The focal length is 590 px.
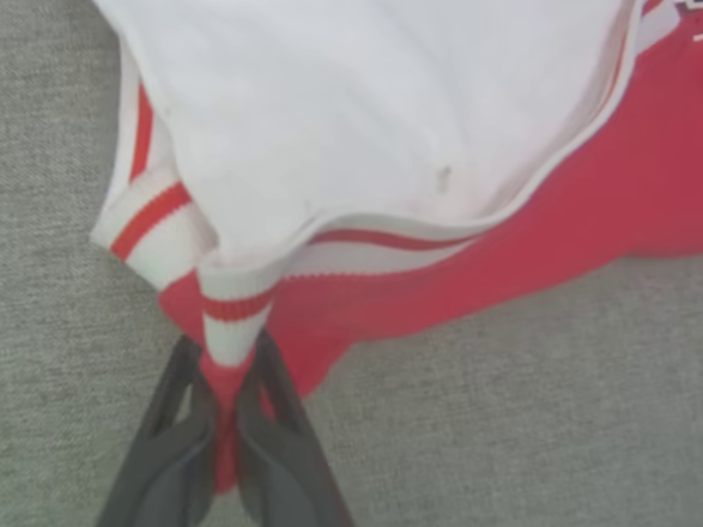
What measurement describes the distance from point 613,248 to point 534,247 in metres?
0.025

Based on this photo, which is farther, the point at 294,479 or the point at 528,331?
the point at 528,331

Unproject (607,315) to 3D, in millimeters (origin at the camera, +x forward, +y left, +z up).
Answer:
(170, -68, -14)

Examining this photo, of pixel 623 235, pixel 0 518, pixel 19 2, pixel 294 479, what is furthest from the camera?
pixel 623 235

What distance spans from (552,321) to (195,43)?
0.371ft

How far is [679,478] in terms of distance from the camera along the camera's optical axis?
169 millimetres

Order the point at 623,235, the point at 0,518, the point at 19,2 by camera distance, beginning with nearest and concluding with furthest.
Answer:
the point at 0,518
the point at 19,2
the point at 623,235

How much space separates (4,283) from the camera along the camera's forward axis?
125 mm

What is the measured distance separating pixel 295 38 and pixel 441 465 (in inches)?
4.19

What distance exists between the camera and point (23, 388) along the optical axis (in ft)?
0.400

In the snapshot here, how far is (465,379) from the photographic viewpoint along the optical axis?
154mm

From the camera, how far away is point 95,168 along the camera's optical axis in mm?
137

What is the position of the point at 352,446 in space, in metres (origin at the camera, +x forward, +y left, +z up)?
(0.143, 0.000, -0.044)

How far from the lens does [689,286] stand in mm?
180

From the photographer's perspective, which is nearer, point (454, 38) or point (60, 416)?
point (60, 416)

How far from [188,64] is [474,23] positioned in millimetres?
73

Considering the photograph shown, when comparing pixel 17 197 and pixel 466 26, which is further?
pixel 466 26

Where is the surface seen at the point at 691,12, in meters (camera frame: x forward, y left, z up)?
(0.196, -0.101, 0.075)

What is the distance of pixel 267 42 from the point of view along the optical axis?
12.8 centimetres

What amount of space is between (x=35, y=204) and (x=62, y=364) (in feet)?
0.128

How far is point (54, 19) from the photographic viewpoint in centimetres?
14.4

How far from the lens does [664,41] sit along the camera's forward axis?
183mm

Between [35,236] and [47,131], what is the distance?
27 mm
